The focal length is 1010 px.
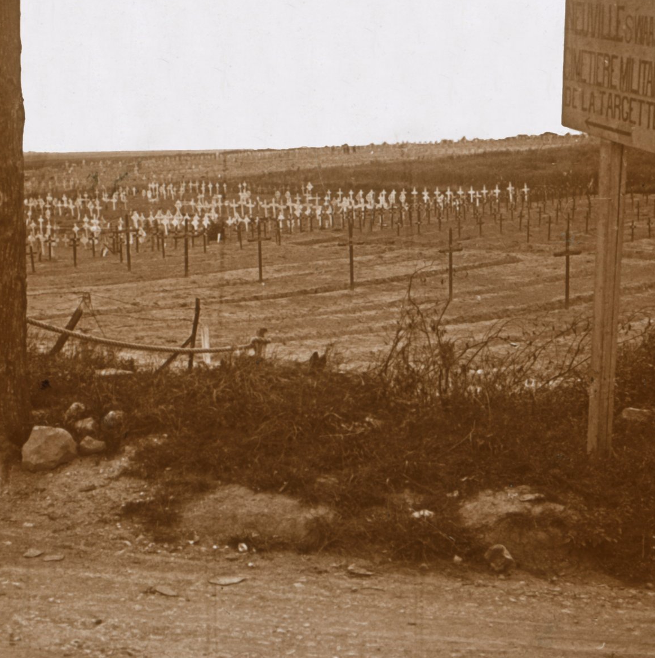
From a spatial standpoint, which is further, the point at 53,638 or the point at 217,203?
the point at 217,203

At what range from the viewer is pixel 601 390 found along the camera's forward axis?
586cm

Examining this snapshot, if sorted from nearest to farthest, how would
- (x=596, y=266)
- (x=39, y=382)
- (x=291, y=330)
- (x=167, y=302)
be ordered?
(x=596, y=266)
(x=39, y=382)
(x=291, y=330)
(x=167, y=302)

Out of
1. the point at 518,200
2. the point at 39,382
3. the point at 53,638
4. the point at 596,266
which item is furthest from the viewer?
the point at 518,200

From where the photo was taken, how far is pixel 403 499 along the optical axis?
5720 mm

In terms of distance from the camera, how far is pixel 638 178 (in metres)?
44.9

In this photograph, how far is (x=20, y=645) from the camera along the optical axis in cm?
426

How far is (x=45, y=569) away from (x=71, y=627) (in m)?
0.76

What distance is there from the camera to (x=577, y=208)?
41.8 m

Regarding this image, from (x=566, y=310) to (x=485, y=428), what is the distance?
1482 cm

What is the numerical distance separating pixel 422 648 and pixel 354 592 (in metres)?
0.65

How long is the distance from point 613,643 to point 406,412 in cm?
260

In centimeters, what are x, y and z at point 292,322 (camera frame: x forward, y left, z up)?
(1934, 68, 13)

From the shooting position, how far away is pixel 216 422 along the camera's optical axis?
21.8 ft

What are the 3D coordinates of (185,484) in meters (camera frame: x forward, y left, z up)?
(5.96, 0.84, -0.92)

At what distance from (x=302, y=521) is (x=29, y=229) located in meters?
35.4

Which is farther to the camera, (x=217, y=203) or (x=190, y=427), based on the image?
(x=217, y=203)

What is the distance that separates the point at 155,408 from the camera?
6.74 meters

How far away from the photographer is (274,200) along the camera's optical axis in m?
46.4

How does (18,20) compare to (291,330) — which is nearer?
(18,20)

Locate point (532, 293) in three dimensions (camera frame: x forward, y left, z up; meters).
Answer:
(22.57, -4.60, 0.79)

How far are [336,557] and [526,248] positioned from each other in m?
25.9

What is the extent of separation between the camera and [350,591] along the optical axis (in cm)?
491
